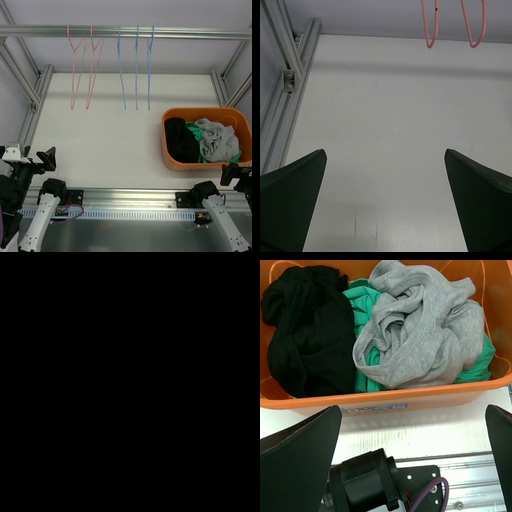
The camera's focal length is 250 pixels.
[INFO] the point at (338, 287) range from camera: 0.42 m.
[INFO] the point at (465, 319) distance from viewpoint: 0.34 m.
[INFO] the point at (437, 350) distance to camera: 0.30 m.
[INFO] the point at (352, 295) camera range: 0.38 m.
